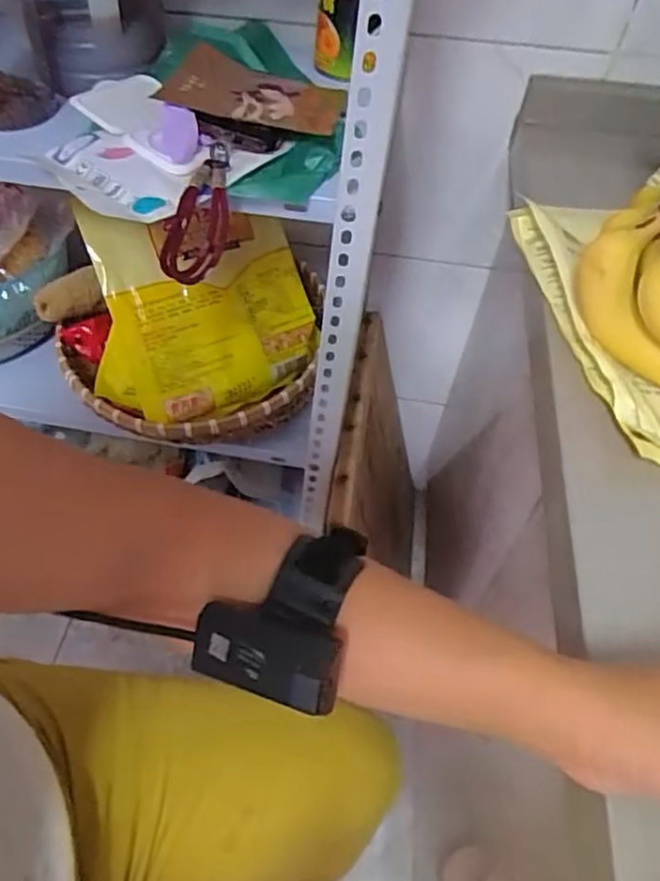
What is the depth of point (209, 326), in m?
0.759
